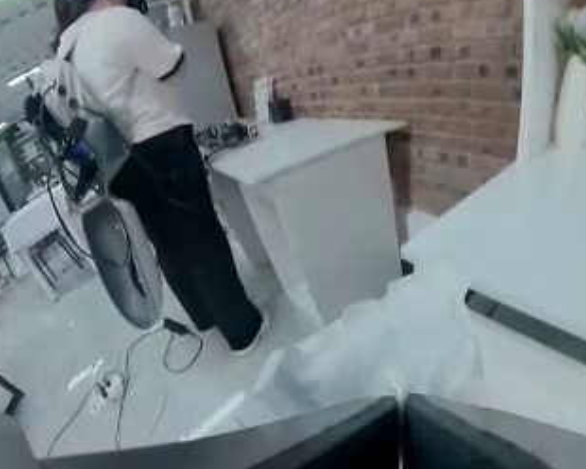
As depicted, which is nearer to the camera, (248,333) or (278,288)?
(248,333)

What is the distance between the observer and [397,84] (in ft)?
3.008

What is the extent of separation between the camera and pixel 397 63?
2.877 feet

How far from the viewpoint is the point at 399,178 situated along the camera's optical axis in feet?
3.699

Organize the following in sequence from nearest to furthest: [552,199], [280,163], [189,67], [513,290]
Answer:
[513,290]
[552,199]
[280,163]
[189,67]

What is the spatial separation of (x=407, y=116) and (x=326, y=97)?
48.6 cm

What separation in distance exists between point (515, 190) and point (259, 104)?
165.8 centimetres

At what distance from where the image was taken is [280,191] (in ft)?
2.712

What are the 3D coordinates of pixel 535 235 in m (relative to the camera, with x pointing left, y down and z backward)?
(-0.277, -0.003, -0.249)

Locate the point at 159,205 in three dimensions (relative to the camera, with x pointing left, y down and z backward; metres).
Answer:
(0.426, -0.092, -0.948)

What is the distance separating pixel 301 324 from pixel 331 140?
0.792 meters

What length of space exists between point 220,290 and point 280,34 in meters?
1.265

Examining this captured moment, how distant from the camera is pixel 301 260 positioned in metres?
0.945

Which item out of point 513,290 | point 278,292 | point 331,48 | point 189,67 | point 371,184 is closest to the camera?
point 513,290

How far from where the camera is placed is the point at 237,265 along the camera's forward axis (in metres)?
1.819

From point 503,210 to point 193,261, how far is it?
1000mm

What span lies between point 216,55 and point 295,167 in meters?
1.719

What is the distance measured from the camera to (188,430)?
97.9 centimetres

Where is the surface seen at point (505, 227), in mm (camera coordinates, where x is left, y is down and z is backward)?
(-252, -12, -278)

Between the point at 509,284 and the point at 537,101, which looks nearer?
the point at 509,284

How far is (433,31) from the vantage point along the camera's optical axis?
2.307 feet

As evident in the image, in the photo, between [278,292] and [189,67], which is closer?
[278,292]

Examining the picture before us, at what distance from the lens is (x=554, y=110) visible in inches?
16.49
